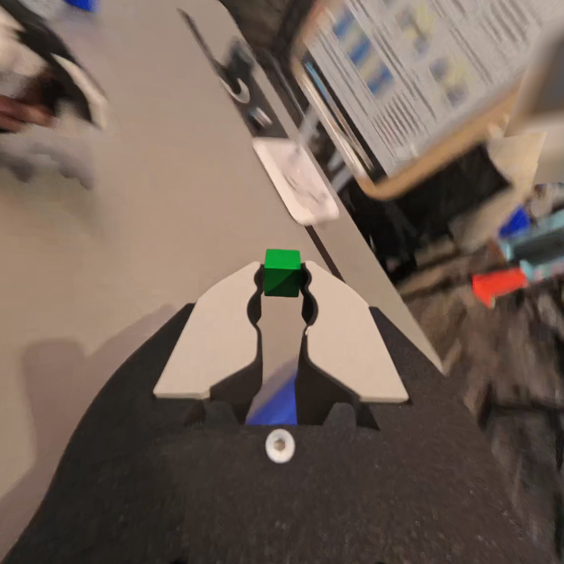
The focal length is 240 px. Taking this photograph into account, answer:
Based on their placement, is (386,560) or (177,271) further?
(177,271)

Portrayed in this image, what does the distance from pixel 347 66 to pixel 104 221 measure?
1.462 feet

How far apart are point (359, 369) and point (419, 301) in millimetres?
2292

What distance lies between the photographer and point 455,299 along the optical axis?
94.09 inches

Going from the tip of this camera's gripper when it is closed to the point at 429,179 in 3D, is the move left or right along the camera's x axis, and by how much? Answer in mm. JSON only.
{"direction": "right", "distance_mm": 618}

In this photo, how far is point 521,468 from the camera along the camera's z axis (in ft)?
6.22

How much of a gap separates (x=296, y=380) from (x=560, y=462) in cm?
315.2

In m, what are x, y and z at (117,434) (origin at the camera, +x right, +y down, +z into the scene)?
(-0.037, 0.035, 0.054)

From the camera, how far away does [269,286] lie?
0.435 feet

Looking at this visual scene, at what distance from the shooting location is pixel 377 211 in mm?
1259

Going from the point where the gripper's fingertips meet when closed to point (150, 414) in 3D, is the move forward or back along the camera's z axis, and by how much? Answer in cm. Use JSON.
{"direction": "back", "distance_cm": 8.6}

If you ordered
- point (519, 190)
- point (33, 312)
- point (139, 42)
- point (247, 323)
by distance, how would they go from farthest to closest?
1. point (519, 190)
2. point (139, 42)
3. point (33, 312)
4. point (247, 323)

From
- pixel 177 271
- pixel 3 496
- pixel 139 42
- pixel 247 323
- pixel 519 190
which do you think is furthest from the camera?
pixel 519 190

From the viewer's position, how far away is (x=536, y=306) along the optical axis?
3625 millimetres

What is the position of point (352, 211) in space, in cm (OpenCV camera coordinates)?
(41.8, -41.7, 139.5)

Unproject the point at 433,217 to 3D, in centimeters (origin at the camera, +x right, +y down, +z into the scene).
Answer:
(66.4, -28.1, 103.5)

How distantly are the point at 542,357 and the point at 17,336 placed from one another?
4.60 metres

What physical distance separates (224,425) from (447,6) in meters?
0.51

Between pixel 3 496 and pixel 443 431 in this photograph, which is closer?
pixel 443 431

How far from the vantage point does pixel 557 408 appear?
1594mm

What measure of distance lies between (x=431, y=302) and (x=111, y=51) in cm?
246.2

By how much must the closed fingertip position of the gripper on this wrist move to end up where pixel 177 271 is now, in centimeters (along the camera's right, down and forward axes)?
(-15.4, -0.6, 20.7)

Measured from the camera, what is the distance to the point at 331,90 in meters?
0.41

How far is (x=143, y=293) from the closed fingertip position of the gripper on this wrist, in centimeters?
25.5

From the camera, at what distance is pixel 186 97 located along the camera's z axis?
486 mm

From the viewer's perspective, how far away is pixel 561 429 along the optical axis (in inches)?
80.51
